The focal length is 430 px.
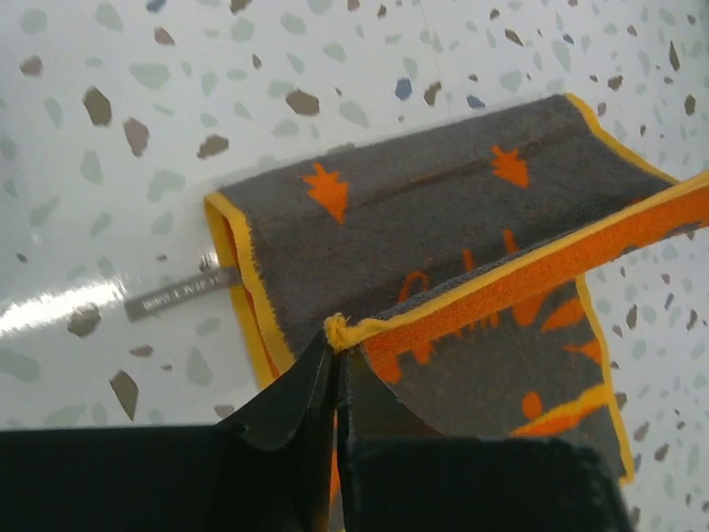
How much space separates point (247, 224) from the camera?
241mm

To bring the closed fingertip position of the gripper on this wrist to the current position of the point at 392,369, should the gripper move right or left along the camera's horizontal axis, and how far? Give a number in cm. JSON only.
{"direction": "right", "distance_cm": 2.8}

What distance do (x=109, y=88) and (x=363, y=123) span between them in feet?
0.479

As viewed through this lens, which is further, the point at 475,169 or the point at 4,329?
the point at 475,169

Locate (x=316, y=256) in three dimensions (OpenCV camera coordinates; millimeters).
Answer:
(-27, -8, 255)

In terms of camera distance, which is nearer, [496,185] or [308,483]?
[308,483]

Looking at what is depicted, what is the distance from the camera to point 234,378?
0.814ft

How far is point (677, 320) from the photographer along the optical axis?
14.73 inches

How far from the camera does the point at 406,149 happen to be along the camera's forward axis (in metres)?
0.287

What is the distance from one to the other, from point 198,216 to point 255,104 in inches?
2.96

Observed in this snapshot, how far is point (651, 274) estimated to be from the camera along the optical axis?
1.197ft

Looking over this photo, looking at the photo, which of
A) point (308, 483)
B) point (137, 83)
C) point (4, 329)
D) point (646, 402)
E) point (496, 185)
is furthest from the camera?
point (646, 402)

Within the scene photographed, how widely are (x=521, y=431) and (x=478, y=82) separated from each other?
0.255 metres

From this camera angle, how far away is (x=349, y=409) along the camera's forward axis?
83mm

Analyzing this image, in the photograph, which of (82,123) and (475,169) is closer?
(82,123)

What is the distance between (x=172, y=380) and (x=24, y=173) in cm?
13.0

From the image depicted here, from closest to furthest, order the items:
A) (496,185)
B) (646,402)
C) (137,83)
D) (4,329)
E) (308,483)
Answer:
(308,483)
(4,329)
(137,83)
(496,185)
(646,402)

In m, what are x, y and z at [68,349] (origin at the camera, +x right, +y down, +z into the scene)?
(-0.151, 0.041, 0.220)

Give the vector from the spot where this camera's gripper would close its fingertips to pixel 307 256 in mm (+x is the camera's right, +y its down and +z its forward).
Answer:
(-24, -32, 105)

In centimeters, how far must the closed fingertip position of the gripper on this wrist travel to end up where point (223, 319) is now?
12.1

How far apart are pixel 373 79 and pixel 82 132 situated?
0.174m

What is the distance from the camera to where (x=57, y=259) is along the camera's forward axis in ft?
0.722

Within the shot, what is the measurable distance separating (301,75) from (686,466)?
44.6cm

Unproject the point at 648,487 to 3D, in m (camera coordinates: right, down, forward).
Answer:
(0.240, 0.182, 0.357)

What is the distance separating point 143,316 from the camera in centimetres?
23.3

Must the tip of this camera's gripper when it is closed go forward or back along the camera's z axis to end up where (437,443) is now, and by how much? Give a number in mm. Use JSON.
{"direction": "back", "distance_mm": 115}

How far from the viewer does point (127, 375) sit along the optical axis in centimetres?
22.9
